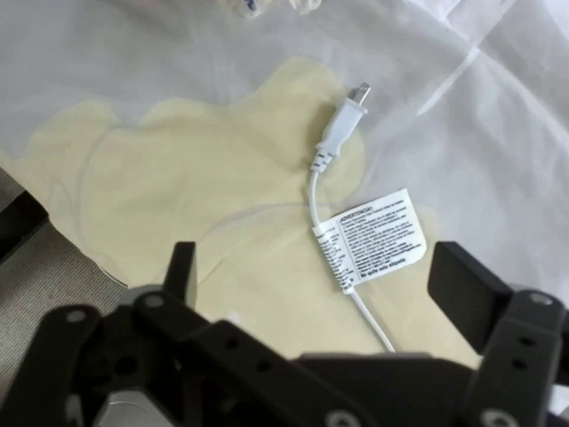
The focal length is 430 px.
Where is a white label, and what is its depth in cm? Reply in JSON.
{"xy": [370, 238], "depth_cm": 30.8}
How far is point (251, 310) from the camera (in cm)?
31.7
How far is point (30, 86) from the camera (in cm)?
31.8
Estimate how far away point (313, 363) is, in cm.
9.5
